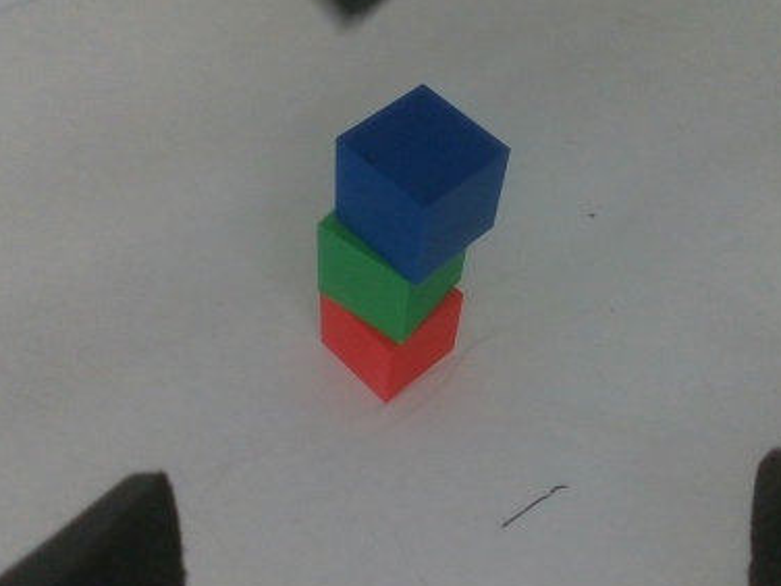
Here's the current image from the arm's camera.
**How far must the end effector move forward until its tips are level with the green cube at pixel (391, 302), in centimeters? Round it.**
29 centimeters

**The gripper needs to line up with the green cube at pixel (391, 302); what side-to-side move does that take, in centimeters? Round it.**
Left 3 centimeters

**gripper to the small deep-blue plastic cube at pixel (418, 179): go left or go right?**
Left

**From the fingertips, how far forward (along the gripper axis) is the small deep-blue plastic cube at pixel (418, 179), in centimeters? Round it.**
26 centimeters

